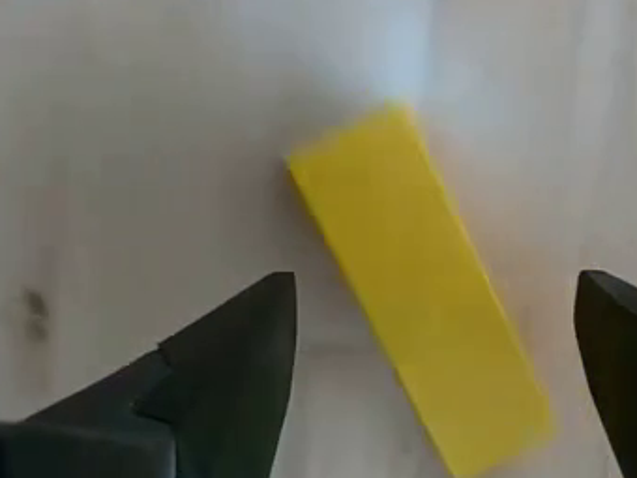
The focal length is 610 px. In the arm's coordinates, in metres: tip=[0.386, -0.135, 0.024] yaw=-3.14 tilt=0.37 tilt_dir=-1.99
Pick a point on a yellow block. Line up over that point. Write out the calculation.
Yellow block: at (366, 177)
Going straight down, the gripper lands at: (427, 293)
Offset right in the image ~ -0.012 m
Offset up in the image ~ 0.022 m
Image right, in the arm's axes = (cos(yaw), sin(yaw)) = (cos(-3.14), sin(-3.14)) = (-1.000, -0.002)
Image up, in the arm's axes = (-sin(yaw), cos(yaw)) = (0.002, -1.000)
Move = offset right * image right + offset up * image up = -0.012 * (-1.000, -0.002) + 0.022 * (0.002, -1.000) = (0.012, -0.022) m
New position = tip + move = (0.386, -0.135) + (0.012, -0.022) = (0.398, -0.157) m
Length of the move = sqrt(0.012**2 + (-0.022)**2) = 0.025 m
Lined up already (within 0.02 m)? 0.025 >= 0.02, so no
